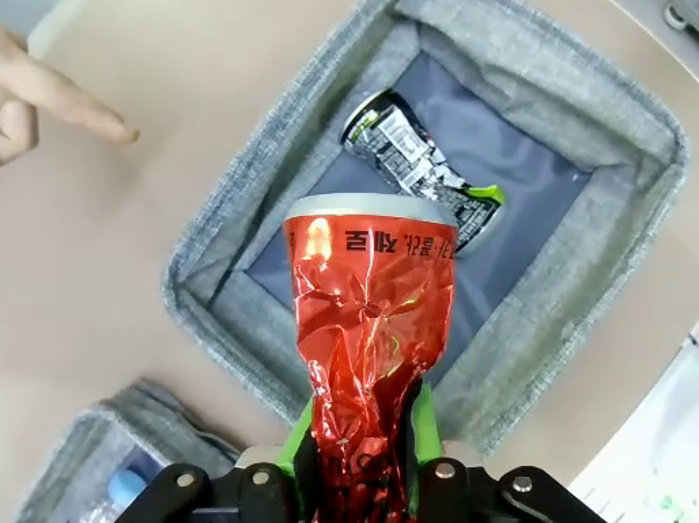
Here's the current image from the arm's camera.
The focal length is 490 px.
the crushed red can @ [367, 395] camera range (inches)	5
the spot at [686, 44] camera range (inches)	42
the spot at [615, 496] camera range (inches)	18
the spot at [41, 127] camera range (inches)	15
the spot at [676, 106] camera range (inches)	13
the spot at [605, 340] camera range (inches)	13
